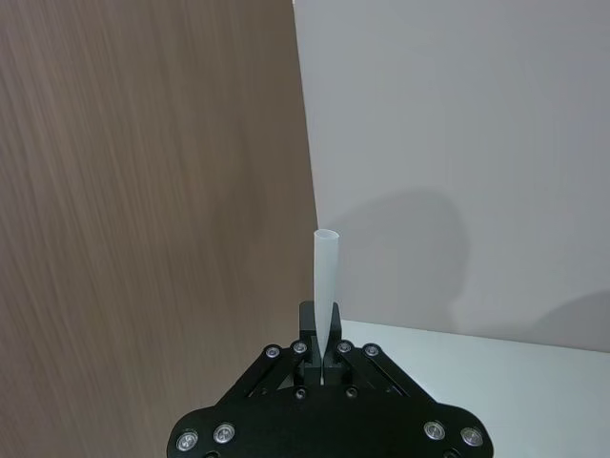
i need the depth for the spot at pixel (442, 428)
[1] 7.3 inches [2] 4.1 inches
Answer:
2
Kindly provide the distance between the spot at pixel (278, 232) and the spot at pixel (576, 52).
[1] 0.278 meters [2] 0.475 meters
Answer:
2
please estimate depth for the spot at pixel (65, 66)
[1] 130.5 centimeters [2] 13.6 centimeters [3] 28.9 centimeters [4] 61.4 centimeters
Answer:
3
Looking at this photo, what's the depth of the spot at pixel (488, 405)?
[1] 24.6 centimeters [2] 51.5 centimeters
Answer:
2
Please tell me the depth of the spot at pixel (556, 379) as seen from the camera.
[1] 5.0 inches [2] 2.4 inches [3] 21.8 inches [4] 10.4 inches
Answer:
3
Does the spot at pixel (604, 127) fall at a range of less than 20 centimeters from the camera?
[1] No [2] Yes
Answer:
1
